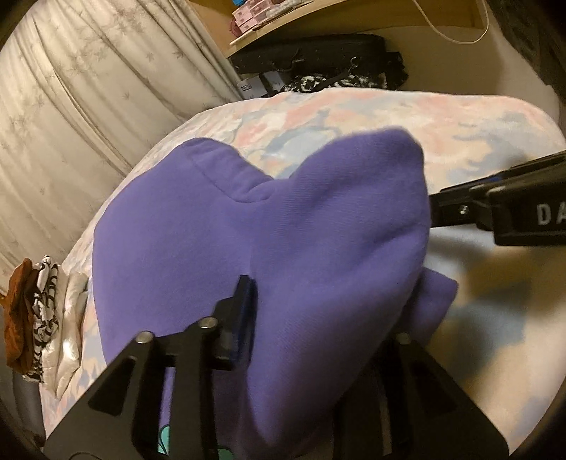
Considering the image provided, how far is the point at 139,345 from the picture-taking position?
6.4 centimetres

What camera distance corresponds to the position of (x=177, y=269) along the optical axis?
0.135m

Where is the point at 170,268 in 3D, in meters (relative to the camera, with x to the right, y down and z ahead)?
(-0.074, 0.029, 0.136)

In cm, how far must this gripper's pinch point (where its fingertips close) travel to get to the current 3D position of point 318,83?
93.2

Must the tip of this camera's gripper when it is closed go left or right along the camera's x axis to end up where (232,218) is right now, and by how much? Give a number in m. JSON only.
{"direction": "left", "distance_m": 0.031}

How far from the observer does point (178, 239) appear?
5.80 inches

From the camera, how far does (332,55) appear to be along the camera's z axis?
0.684 m

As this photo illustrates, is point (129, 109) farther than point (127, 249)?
Yes

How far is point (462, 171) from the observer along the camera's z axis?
0.173m

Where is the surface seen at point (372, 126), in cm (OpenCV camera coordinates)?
(14.6, -15.4, 29.4)

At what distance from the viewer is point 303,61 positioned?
78.1 centimetres

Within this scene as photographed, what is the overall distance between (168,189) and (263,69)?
43.43 inches

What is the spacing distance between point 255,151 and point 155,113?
1.160 m

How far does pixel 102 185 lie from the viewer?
1065 millimetres

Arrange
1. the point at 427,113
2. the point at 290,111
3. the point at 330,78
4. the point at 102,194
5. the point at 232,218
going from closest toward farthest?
the point at 232,218 < the point at 427,113 < the point at 290,111 < the point at 330,78 < the point at 102,194

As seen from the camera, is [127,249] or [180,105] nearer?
[127,249]

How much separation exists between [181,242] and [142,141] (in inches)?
55.02

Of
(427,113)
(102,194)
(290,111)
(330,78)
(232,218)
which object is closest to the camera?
(232,218)

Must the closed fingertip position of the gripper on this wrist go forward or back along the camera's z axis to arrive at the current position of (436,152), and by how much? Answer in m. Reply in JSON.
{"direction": "forward", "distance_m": 0.076}

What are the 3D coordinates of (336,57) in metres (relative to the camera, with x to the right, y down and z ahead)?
(0.237, -0.694, 0.680)

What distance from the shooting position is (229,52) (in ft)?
3.196

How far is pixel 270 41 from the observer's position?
0.802 m

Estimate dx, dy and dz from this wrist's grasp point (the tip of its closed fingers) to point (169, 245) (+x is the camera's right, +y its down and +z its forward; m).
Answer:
(-0.079, -0.021, 0.015)

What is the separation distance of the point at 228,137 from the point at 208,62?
0.992m

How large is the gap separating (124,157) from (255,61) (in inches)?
38.80

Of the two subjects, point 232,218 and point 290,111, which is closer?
point 232,218

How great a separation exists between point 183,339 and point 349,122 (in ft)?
1.225
